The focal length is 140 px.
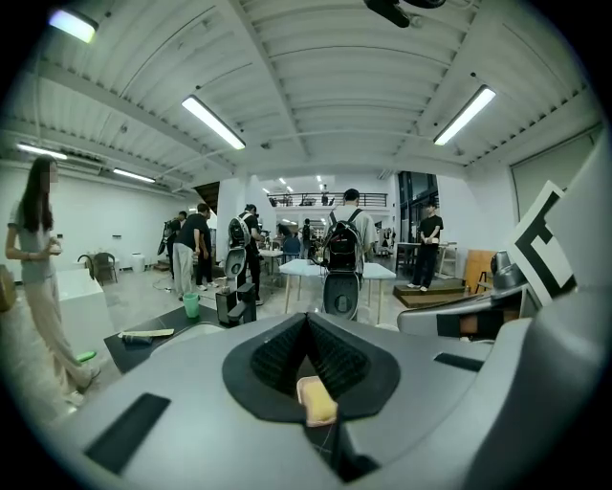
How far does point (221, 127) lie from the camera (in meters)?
1.546

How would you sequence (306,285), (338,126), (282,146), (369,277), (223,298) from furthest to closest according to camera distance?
(306,285), (282,146), (338,126), (369,277), (223,298)

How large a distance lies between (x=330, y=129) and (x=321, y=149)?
65.8 centimetres

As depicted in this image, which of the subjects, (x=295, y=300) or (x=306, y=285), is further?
(x=306, y=285)

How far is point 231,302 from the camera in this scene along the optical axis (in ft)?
1.768

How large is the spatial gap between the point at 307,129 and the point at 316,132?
327 mm

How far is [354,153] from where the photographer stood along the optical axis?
2.812 meters

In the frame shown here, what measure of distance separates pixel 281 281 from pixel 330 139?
3.317 metres

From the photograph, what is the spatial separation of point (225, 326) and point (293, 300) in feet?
7.110

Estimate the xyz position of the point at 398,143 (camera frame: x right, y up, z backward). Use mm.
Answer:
(1807, 1944, -2212)

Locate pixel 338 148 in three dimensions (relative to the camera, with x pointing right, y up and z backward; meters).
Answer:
(0.709, 1.980, -2.705)

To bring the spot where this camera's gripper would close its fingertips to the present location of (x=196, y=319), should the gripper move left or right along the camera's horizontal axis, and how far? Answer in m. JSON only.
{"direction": "left", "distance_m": 0.497}

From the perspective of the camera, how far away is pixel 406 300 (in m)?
2.346

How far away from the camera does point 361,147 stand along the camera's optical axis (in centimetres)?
258.8

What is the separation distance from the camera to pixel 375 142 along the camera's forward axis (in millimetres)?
2328

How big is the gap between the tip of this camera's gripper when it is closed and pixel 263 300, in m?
2.732

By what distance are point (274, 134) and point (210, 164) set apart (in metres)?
2.020

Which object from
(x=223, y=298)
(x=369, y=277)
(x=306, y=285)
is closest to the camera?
(x=223, y=298)

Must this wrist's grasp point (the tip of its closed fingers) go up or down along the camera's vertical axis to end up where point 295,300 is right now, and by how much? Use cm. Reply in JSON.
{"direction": "down", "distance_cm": 101.4}

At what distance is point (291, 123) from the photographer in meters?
1.777

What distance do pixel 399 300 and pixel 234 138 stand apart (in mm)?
4125

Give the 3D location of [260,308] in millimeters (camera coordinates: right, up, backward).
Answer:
(-740, -1091, -2235)

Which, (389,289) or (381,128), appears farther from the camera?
(389,289)

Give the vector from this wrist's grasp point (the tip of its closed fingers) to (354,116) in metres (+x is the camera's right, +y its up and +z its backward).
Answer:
(0.743, 1.996, -1.637)

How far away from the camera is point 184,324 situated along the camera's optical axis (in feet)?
1.508

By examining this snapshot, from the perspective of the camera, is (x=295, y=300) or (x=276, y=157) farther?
(x=276, y=157)

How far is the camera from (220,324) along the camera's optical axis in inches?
20.47
